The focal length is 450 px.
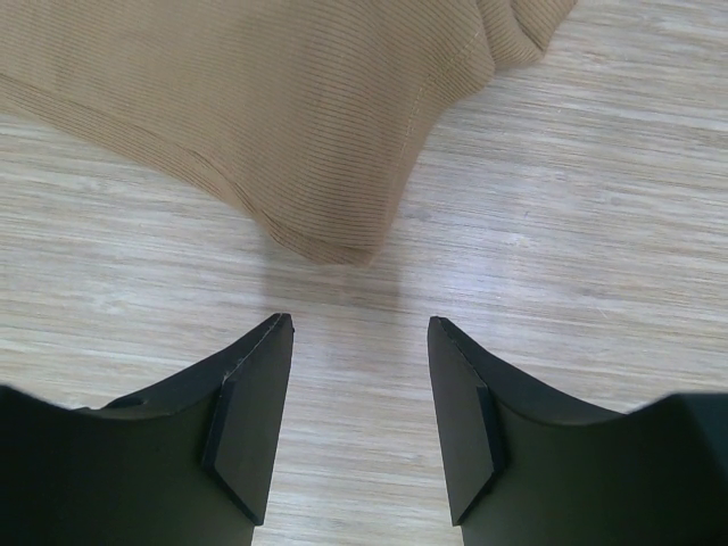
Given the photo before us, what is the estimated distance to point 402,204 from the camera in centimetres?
18.2

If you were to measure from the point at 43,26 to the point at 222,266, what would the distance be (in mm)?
110

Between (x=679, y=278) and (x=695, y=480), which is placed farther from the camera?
(x=679, y=278)

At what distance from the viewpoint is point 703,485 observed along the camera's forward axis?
0.034 metres

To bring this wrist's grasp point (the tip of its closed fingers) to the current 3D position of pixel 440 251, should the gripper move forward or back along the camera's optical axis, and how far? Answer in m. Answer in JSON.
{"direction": "forward", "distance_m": 0.037}

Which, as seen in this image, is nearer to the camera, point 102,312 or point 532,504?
point 532,504

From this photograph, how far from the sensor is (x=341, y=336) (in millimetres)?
194

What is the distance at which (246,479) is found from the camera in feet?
0.316

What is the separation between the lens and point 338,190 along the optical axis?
15.7 cm

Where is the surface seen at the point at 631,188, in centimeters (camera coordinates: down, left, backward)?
(-3.5, -11.0, -18.2)

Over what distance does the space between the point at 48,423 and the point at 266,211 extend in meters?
0.127

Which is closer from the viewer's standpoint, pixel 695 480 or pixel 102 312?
pixel 695 480

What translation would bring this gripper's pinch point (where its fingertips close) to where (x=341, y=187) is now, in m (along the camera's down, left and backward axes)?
(-0.048, 0.006, -0.008)

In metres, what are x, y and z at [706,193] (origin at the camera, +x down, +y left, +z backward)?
(-0.033, -0.142, -0.183)

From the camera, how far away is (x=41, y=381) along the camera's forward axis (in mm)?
196

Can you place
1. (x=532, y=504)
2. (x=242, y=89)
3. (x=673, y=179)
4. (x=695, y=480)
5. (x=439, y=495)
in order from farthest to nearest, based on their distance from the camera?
(x=439, y=495) > (x=673, y=179) > (x=242, y=89) > (x=532, y=504) > (x=695, y=480)

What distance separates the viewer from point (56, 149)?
0.175 meters

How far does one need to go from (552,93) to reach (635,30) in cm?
3.8

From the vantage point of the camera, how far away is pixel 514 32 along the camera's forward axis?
162mm

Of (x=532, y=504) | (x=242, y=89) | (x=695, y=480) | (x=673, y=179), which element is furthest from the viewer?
(x=673, y=179)

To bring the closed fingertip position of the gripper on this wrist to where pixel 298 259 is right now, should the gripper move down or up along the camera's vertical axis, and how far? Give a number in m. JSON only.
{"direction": "up", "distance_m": 0.023}

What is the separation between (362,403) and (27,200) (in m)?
0.163

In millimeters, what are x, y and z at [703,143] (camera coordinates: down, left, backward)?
(-52, -137, -178)

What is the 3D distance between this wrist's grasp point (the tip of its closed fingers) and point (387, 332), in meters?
0.046

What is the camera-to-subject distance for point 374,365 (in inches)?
7.74

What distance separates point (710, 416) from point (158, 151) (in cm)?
18.4

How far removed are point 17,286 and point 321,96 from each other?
0.152m
